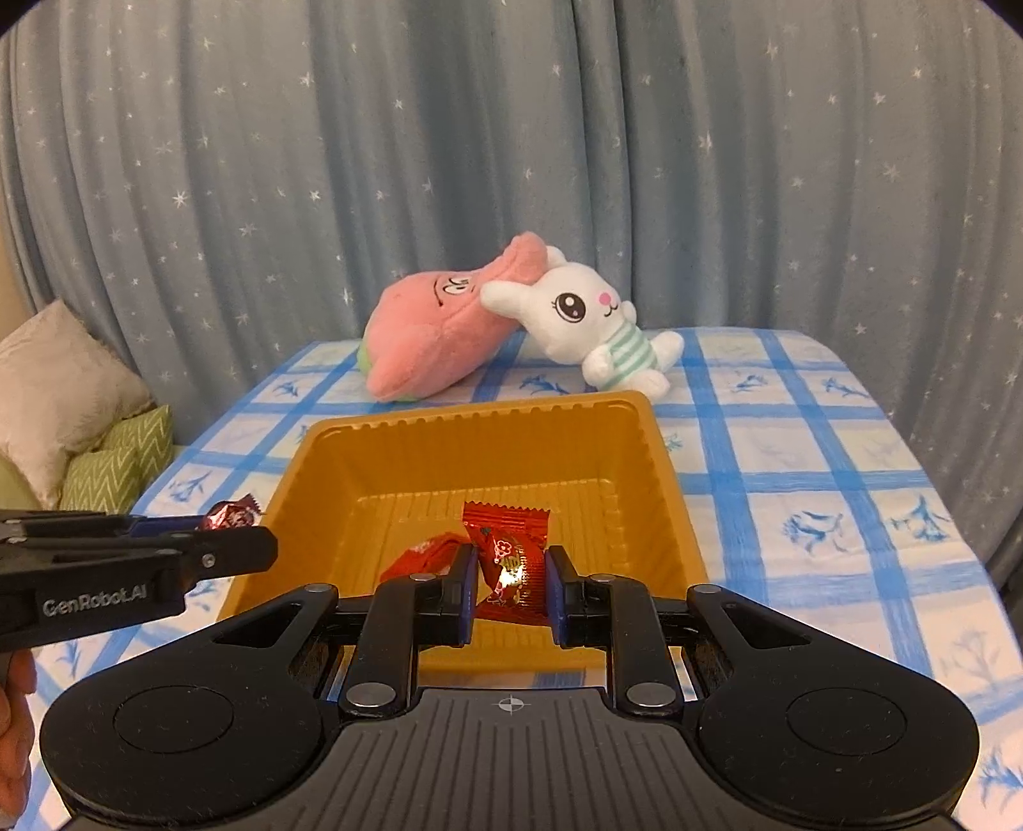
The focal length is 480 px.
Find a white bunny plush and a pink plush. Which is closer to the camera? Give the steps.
White bunny plush: pixel (587, 319), depth: about 41.2 cm
Pink plush: pixel (435, 332), depth: about 46.1 cm
Compare the depths: 41.2 < 46.1
Closer to the camera: white bunny plush
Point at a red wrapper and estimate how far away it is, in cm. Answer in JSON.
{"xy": [426, 553], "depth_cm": 30.0}
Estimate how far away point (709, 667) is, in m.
0.069
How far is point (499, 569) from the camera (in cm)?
13.4
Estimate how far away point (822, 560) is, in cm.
27.9
